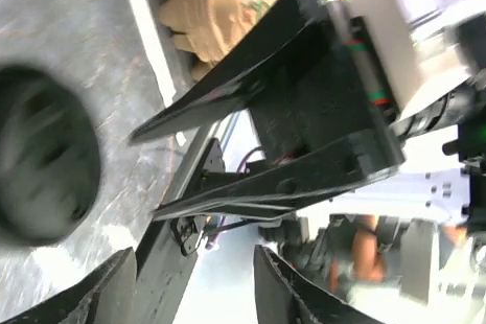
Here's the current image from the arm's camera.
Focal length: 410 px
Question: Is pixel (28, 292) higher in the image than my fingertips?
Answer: No.

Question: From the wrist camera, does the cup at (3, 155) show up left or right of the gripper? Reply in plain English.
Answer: Relative to the gripper, the cup at (3, 155) is on the left.

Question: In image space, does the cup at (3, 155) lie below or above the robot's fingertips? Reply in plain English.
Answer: The cup at (3, 155) appears above the robot's fingertips in the picture.

